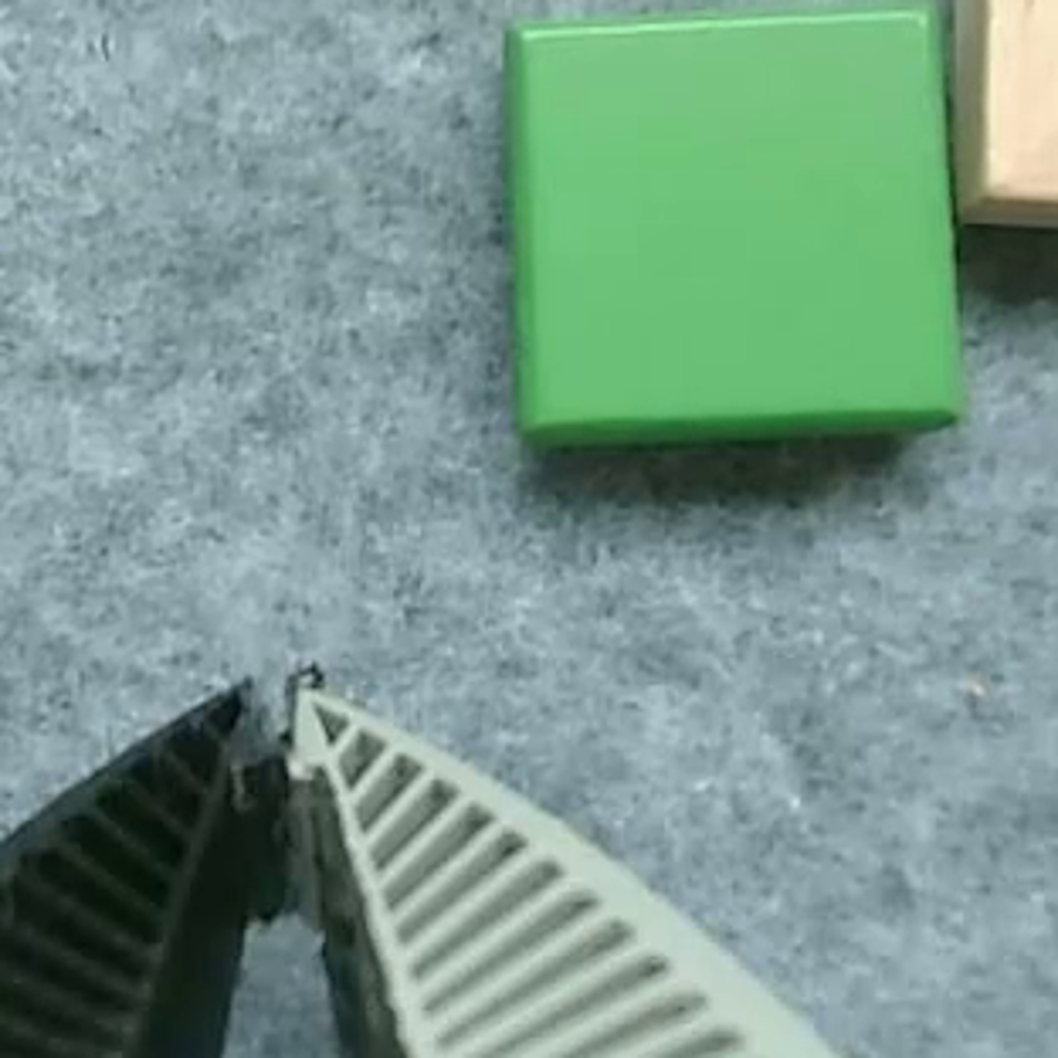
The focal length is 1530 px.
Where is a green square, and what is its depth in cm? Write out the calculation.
Position in the image: (730, 208)
Opposite edges: (518, 236), (952, 216)
Span in the image = √((952 - 518)² + (236 - 216)²) = 434 px
True span ≈ 3.5 cm
Distance = focal length × true span / span in the image = 1530 × 3.5 / 434 = 12.3 cm
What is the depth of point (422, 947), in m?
0.095
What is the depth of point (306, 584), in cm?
13.5
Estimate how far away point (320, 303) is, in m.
0.136
